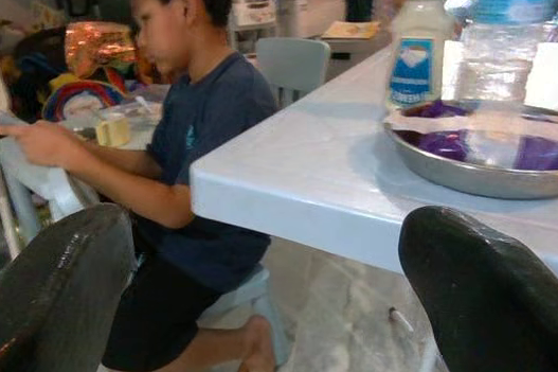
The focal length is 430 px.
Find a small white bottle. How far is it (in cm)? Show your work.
Pixel: (421, 28)
Opposite edges: (393, 38), (444, 41)
Span in the image = √((444 - 393)² + (41 - 38)²) = 51 px
Physical span ≈ 4.8 cm
Distance from the camera = focal length × physical span / span in the image = 430 × 4.8 / 51 = 40.5 cm
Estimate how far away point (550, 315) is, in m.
0.061
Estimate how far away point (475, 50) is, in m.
0.403
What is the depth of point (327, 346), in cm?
113.0
